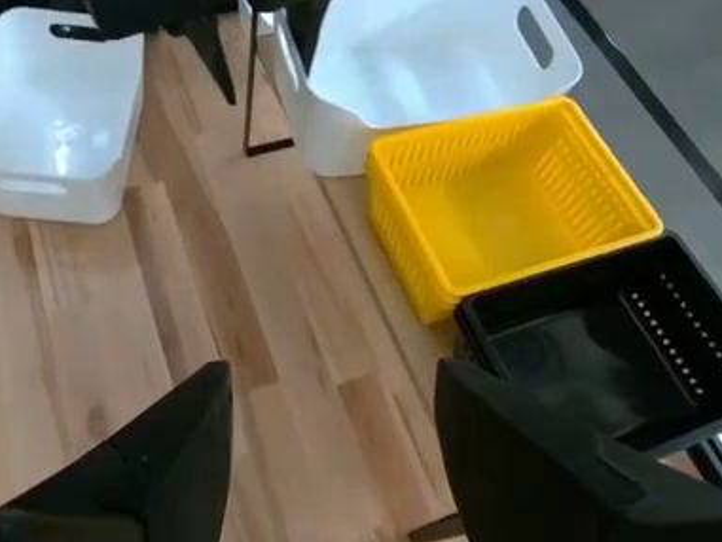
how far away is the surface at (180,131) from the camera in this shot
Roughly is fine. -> Looks like 63 cm.
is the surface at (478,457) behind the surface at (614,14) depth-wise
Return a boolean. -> False
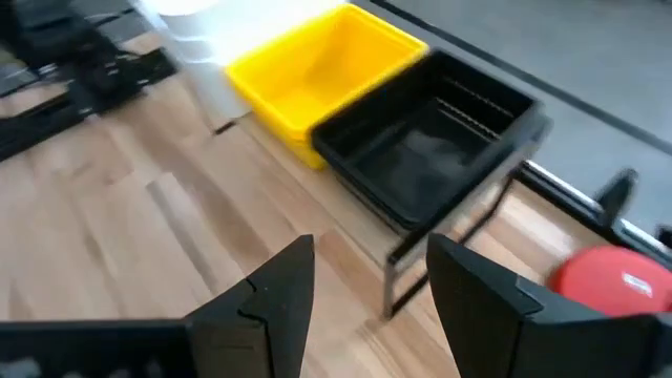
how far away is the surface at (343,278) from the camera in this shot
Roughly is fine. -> Looks like 42 cm.
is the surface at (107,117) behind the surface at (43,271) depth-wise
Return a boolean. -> True
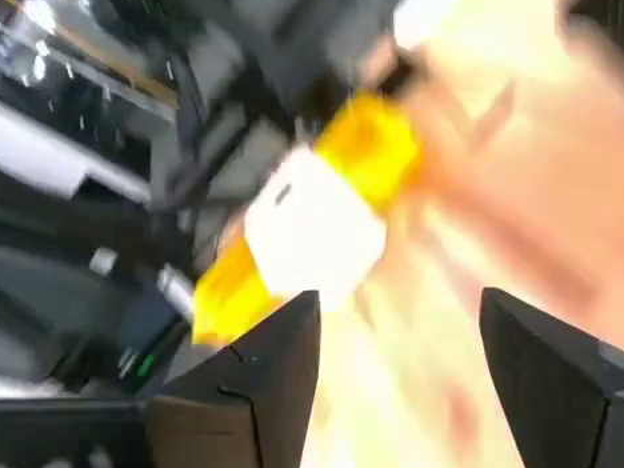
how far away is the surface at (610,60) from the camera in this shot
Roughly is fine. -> Looks like 40 cm.
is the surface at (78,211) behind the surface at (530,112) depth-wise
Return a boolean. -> True
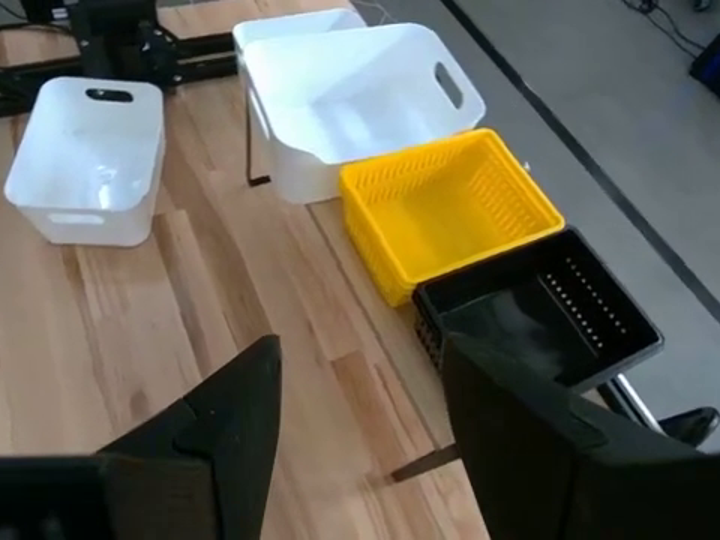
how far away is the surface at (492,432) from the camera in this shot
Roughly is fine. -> Looks like 8 cm.
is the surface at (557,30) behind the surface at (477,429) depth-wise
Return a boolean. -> True
